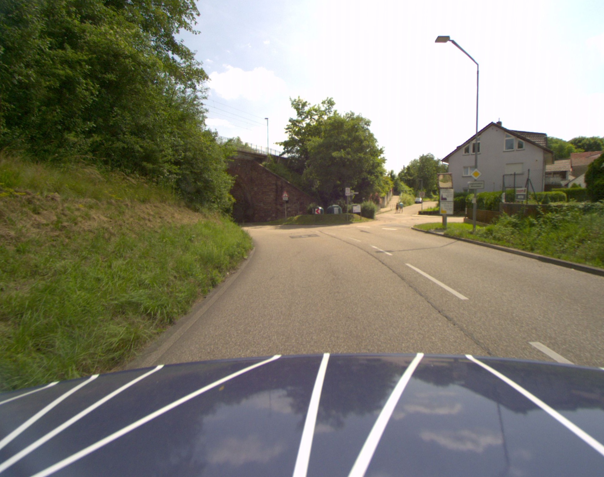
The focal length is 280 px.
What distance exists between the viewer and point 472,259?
7.75 meters

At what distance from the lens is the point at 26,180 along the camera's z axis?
5439 millimetres

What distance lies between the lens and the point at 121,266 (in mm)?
4968

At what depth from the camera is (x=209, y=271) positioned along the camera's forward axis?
21.7 feet

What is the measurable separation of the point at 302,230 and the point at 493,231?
47.7 feet

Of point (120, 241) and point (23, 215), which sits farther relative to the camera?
point (120, 241)

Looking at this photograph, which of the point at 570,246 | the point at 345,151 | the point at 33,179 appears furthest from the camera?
the point at 345,151

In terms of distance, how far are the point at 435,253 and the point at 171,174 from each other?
9260mm

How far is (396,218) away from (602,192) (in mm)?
21465

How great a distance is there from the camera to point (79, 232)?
5200 mm

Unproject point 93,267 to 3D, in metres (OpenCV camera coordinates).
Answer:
(-3.06, 0.41, 4.49)

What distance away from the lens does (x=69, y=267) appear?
425 centimetres

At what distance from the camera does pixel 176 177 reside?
1127 cm

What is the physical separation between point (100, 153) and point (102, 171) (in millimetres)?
646

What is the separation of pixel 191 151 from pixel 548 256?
13.1 m

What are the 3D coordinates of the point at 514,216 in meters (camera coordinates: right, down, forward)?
(8.53, -0.86, 10.27)

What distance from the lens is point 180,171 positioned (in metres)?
11.5

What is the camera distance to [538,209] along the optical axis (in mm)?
9121

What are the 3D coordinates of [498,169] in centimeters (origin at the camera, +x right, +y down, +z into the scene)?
(2402, -830, 3095)

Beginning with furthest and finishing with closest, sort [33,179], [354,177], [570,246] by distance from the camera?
[354,177] → [570,246] → [33,179]

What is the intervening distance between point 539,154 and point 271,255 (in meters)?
34.1

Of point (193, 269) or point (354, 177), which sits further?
point (354, 177)

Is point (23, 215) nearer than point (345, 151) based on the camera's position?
Yes
